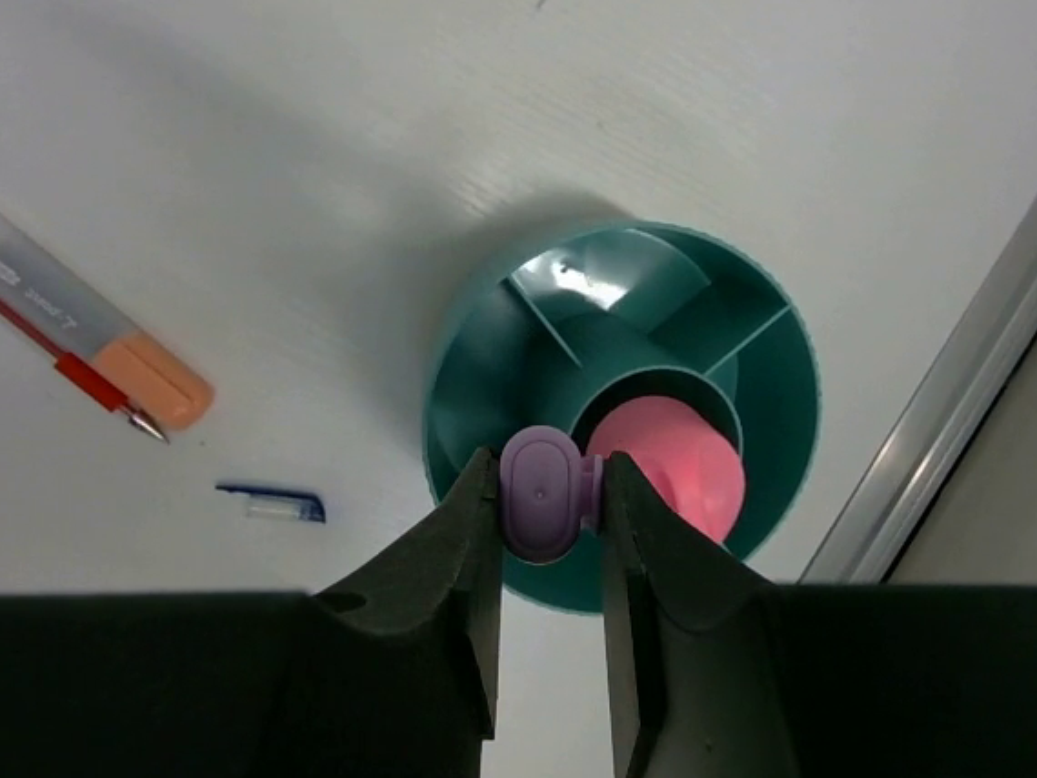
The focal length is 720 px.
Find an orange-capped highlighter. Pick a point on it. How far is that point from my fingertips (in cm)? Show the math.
Where the fingertips would meet: pixel (552, 465), depth ≈ 14.9 cm
Orange-capped highlighter: pixel (13, 266), depth ≈ 28.7 cm
Ahead = object depth - fingertip depth = 28.7 - 14.9 = 13.8 cm
Right of the fingertips ≈ -22.2 cm
Down from the fingertips ≈ -6.0 cm
Total distance = √(ahead² + right² + down²) = √(13.8² + (-22.2)² + (-6.0)²) = 26.8 cm
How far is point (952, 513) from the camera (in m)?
0.452
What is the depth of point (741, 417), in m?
0.316
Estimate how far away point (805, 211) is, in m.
0.354
